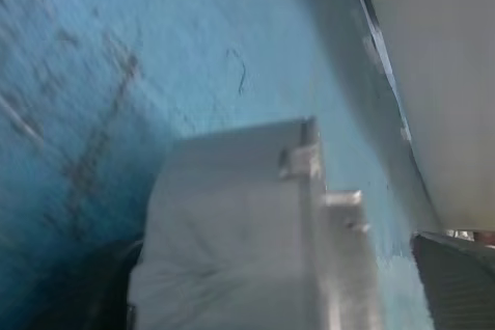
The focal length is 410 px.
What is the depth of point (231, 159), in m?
0.08
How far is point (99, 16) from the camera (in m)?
0.10
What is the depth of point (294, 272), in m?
0.06
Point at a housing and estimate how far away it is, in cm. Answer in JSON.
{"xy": [243, 317], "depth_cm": 6.1}
